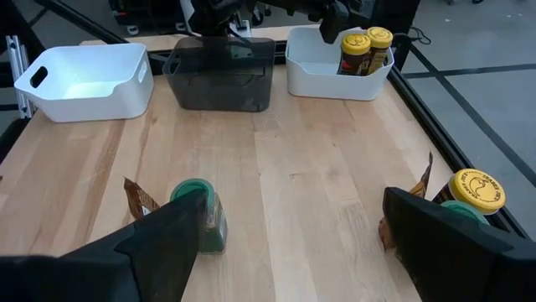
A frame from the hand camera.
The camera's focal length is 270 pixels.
Looking at the brown packet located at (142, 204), you'd find the gripper off to the right in this shot.
The gripper backs away from the yellow-lidded jar located at (471, 187) by moving to the left.
The photo shows the green-lidded jar located at (214, 238), relative to the yellow-lidded jar located at (471, 187), on the left.
Gripper direction (vertical, image) to get away from the brown packet: up.
